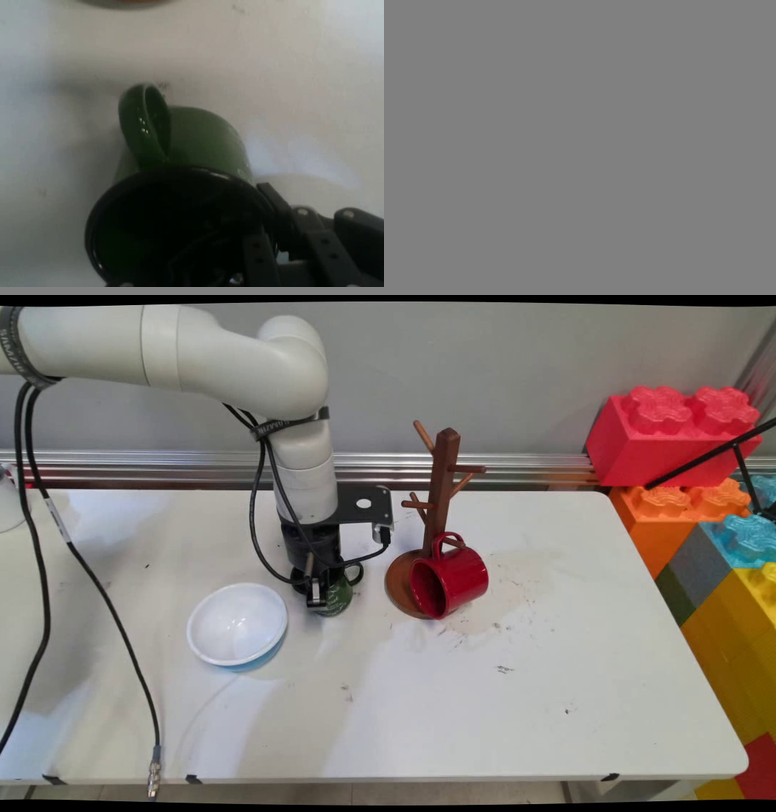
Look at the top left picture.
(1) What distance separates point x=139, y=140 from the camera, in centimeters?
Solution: ~14 centimeters
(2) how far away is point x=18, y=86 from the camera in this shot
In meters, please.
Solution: ~0.23 meters
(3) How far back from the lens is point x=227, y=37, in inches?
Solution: ~9 inches
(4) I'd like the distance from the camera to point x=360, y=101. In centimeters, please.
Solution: ~23 centimeters
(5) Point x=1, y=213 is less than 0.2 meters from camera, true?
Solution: No
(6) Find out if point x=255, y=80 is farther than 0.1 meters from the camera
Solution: Yes
